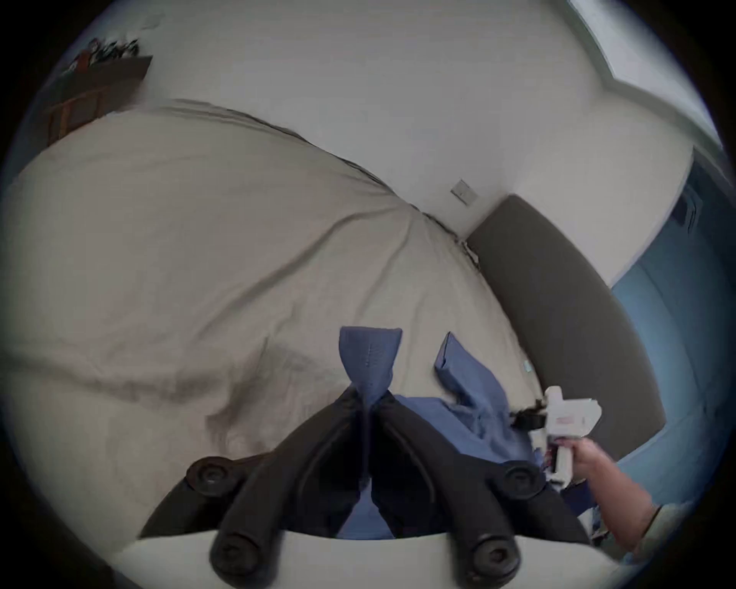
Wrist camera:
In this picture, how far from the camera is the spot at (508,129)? It's about 0.808 metres away.
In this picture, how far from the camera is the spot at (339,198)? It's about 0.595 metres away.
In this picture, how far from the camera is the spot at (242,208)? It's about 0.325 metres away.
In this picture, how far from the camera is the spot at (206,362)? It's about 0.165 metres away.
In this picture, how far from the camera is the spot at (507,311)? It's about 0.953 metres away.
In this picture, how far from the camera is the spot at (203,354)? It's about 0.167 metres away.
